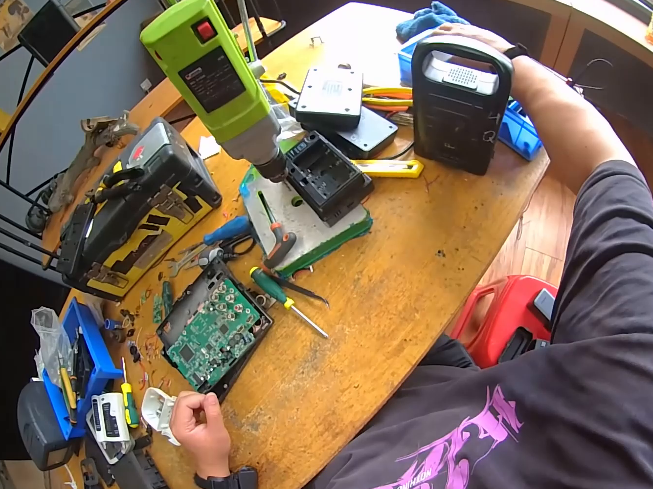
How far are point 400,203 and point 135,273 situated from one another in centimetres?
55.0

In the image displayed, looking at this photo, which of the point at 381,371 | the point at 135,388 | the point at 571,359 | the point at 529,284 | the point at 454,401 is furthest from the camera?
the point at 529,284

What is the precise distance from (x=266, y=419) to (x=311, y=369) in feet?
0.385

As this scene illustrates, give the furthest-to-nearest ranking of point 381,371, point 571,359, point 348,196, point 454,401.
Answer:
point 348,196, point 381,371, point 454,401, point 571,359

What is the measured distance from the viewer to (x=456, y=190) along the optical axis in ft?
1.533

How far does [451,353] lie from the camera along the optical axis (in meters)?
0.544

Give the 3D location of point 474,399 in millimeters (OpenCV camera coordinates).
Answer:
(195, 205, 326)

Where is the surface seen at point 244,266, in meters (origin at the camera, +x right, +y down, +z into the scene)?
(-0.145, 0.037, 0.515)

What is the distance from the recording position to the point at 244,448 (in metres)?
0.402

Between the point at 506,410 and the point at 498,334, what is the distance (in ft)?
1.444

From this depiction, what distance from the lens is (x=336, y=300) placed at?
45.5cm

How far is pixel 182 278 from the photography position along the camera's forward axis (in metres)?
0.551

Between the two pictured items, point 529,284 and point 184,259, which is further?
point 529,284

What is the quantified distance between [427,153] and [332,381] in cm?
40.4

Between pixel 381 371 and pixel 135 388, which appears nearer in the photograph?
pixel 381 371

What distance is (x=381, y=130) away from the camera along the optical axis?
49.8 cm

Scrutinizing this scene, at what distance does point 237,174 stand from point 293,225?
8.20 inches

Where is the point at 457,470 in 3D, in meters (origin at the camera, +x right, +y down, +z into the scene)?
(0.120, 0.214, 0.204)

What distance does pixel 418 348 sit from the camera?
1.318ft

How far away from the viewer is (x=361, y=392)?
39.8 centimetres

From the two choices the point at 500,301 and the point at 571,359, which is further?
the point at 500,301

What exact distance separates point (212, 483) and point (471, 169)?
0.666 metres

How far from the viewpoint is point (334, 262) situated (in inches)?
18.75
